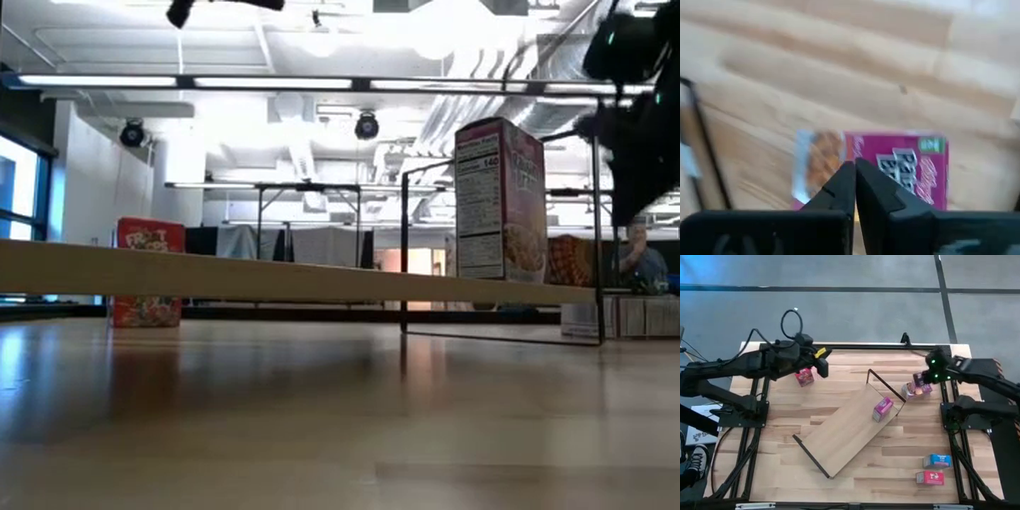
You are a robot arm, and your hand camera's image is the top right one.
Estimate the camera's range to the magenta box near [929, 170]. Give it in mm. around 206 mm
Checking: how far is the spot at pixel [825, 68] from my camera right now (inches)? around 9.6 in
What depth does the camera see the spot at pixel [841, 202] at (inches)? around 2.5 in
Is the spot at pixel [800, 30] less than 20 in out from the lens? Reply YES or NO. YES
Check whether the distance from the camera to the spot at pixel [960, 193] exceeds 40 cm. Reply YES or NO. NO
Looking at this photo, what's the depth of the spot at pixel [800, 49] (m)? around 0.249 m
